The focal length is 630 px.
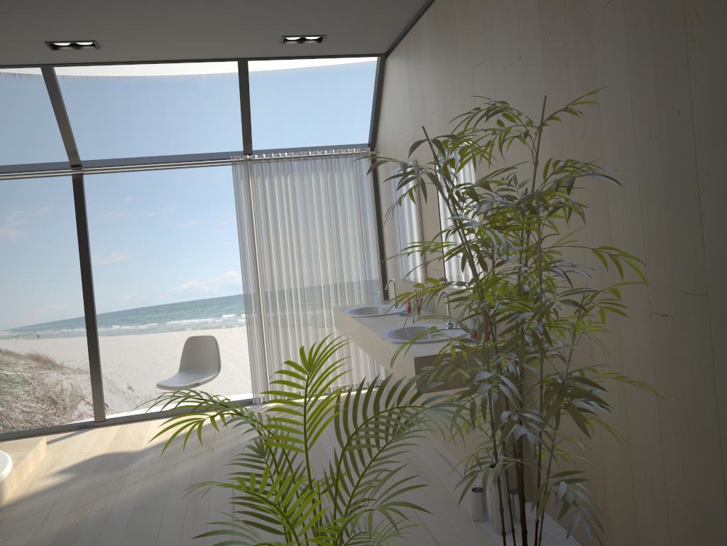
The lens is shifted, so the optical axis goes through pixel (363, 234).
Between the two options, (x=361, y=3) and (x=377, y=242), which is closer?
(x=361, y=3)

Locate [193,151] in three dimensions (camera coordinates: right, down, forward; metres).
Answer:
(-4.12, -2.02, 15.23)

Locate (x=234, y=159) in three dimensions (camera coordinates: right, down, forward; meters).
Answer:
(-1.07, -0.63, 5.22)

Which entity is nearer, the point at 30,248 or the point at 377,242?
the point at 377,242

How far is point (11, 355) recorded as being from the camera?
44.5ft

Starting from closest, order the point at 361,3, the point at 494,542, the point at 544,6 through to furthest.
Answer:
the point at 544,6, the point at 494,542, the point at 361,3

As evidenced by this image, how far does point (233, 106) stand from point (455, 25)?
1263cm

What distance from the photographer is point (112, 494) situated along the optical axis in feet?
11.9

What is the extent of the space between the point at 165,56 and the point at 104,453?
2.83 meters

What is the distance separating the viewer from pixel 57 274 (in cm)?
1413

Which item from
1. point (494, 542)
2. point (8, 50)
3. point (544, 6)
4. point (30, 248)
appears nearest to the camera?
point (544, 6)

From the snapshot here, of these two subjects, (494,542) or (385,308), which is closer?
(494,542)

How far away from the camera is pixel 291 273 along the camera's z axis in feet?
17.5

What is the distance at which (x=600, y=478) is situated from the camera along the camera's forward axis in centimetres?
245

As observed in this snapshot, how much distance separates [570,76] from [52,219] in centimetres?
1408

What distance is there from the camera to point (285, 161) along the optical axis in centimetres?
529

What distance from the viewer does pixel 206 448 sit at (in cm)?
431

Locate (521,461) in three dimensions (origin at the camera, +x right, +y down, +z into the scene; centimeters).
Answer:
(48, 69, 192)

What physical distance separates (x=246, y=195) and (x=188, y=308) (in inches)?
418

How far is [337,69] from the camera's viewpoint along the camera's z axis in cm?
1550

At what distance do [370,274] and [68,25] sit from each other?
117 inches

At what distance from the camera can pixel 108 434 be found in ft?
15.9

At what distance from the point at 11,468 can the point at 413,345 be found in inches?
104
